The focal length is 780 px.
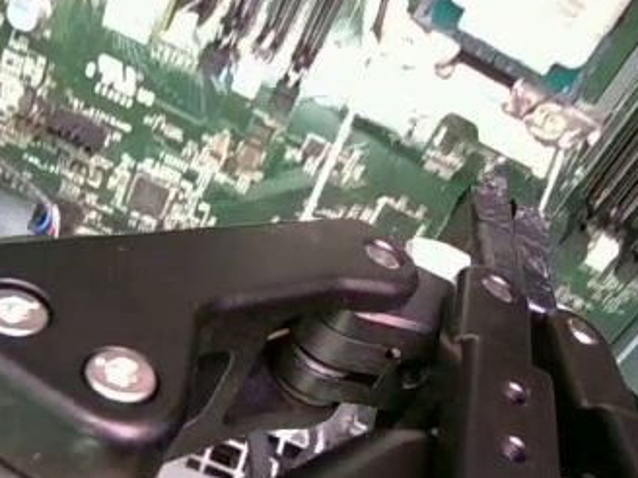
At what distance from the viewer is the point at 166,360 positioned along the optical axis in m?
0.077

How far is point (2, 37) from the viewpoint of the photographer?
0.785ft

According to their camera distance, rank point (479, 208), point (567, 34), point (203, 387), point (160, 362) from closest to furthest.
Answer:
point (160, 362) < point (203, 387) < point (479, 208) < point (567, 34)

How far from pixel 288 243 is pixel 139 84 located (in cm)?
15.0

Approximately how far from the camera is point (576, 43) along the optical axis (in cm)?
20.4

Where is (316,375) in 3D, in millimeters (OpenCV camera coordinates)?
(0, 19, 109)

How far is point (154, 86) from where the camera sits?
0.787ft

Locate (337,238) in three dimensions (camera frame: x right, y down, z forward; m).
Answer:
(0.003, 0.000, 0.112)

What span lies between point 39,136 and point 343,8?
104 millimetres

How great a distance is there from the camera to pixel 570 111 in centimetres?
21.8

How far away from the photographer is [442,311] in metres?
0.116

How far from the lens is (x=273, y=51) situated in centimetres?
21.8

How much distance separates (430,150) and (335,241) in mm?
131

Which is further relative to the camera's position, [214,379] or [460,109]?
[460,109]

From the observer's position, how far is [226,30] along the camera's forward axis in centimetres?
21.5

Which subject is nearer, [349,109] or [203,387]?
[203,387]

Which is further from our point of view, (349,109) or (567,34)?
(349,109)

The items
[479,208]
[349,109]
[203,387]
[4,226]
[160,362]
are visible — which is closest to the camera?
[160,362]

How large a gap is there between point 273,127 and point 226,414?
148 millimetres

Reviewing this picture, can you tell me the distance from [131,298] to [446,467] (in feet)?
0.122

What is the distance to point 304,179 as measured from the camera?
0.811 ft

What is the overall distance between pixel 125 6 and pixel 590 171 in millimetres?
142

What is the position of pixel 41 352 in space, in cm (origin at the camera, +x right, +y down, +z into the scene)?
(-2.4, 1.0, 7.2)
